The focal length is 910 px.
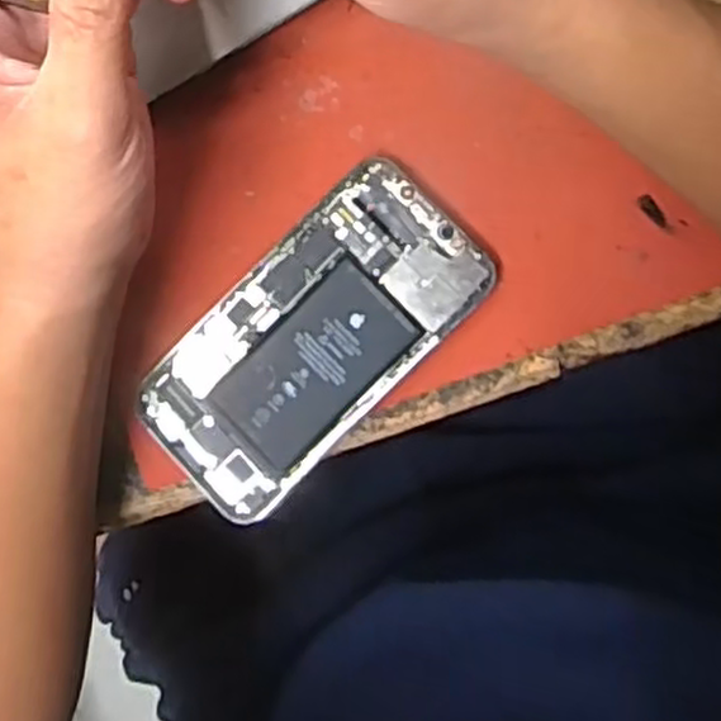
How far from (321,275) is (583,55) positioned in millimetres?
142

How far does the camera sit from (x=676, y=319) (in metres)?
0.36

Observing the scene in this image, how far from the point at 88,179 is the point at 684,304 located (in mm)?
233

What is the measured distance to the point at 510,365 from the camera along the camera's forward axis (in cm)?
37.2

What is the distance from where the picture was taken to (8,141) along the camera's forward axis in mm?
250

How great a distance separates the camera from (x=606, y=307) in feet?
1.20

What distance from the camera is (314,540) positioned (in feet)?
1.76

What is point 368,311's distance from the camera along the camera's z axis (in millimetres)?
362

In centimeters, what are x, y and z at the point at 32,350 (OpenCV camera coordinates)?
(-10.6, -0.4, 29.2)

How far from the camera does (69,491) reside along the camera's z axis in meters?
0.34

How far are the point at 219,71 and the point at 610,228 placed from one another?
0.546 ft

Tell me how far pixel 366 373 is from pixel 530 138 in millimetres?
112

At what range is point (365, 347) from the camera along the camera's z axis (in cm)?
36.4

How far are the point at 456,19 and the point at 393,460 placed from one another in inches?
13.55

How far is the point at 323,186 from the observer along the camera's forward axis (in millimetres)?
361

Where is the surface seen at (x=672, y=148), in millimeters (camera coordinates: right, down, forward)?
(97, -67, 284)

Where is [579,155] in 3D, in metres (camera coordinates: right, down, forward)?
(0.085, -0.081, 0.350)

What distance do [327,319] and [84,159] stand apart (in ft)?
0.45
